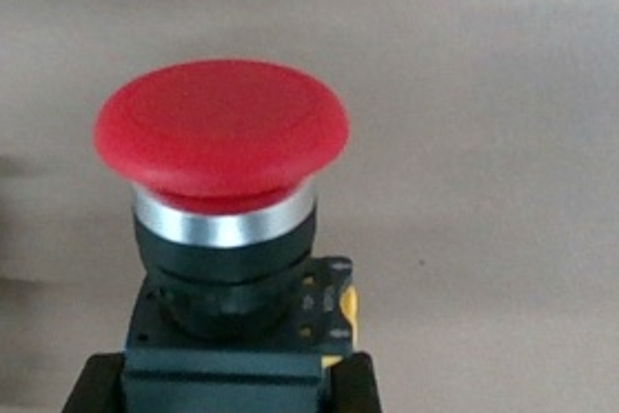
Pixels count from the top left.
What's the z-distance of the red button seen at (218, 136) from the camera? 136 millimetres.
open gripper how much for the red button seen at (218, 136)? 41 millimetres.
